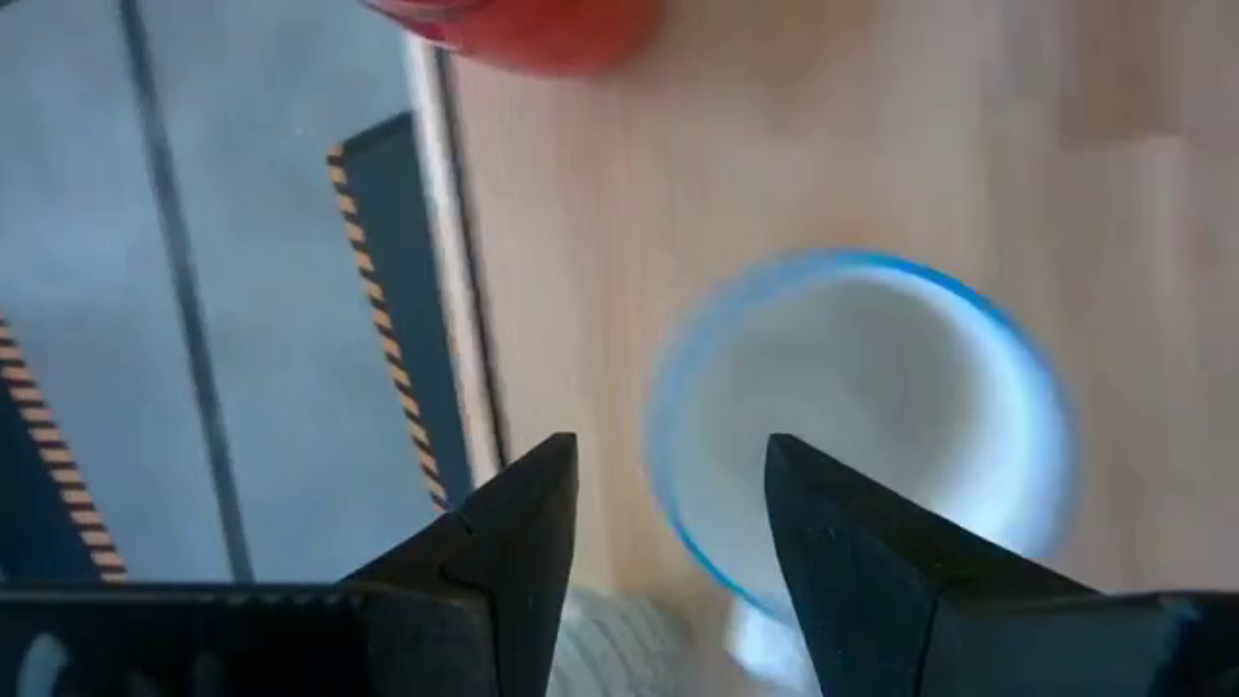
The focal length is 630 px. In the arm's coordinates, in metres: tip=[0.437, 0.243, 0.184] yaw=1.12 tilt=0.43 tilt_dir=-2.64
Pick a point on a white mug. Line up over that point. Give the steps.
White mug: at (845, 349)
Spot straight below the gripper: (780, 367)
Error right in the image ≈ 0.023 m
Error up in the image ≈ 0.007 m
Image right, in the arm's axes = (cos(yaw), sin(yaw)) = (cos(1.12), sin(1.12)) = (0.436, 0.900)
Image up, in the arm's axes = (-sin(yaw), cos(yaw)) = (-0.900, 0.436)
Move = error right × image right + error up × image up = 0.023 × (0.436, 0.900) + 0.007 × (-0.900, 0.436) = (0.004, 0.024) m
New position = tip + move = (0.437, 0.243) + (0.004, 0.024) = (0.441, 0.267) m
Distance to move = √(0.004² + 0.024²) = 0.024 m
Lined up before the move (within 0.02 m)? 0.024 ≥ 0.02, so no
